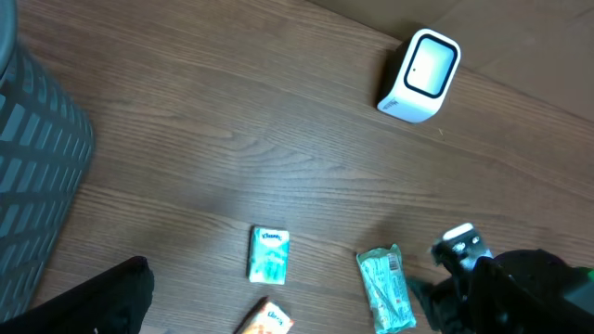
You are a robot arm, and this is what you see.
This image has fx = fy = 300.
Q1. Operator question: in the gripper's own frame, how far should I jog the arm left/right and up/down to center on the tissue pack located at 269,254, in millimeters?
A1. left by 40 mm, then down by 220 mm

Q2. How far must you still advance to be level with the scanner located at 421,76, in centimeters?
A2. 40.6 cm

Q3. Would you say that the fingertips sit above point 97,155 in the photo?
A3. no

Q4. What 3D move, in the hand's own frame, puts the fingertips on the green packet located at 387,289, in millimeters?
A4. right by 135 mm, then down by 293 mm, then forward by 256 mm

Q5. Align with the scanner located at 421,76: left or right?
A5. right

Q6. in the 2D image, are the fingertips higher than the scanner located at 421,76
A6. no

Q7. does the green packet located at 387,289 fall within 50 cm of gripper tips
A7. yes

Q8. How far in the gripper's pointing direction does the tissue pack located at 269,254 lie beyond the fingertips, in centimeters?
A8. 25.1 cm

